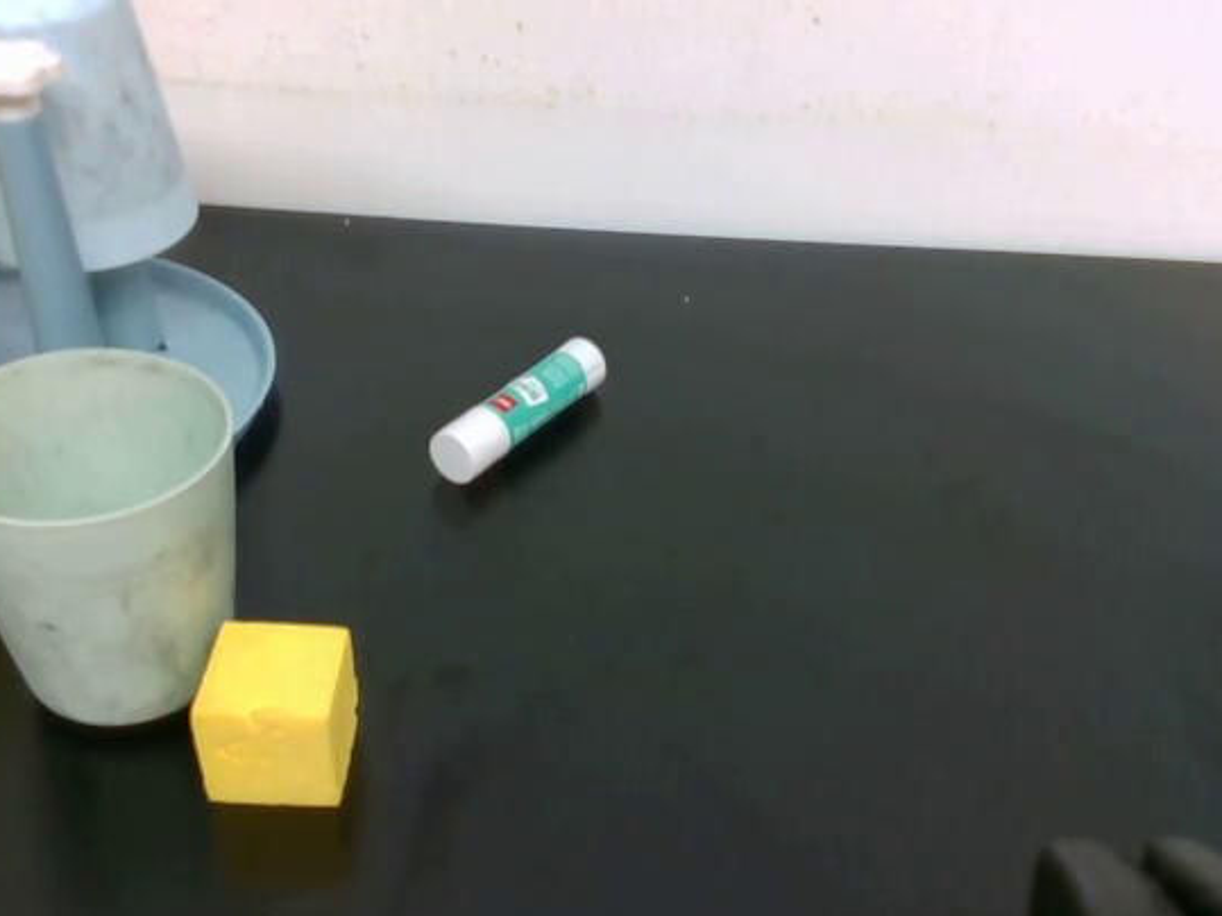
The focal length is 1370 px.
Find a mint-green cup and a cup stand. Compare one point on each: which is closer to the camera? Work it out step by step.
Mint-green cup: pixel (85, 527), depth ≈ 33.9 cm
Cup stand: pixel (200, 338), depth ≈ 53.9 cm
Compare the depths: 33.9 < 53.9
Closer: mint-green cup
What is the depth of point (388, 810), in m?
0.38
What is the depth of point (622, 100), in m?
0.60
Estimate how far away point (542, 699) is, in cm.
41.2
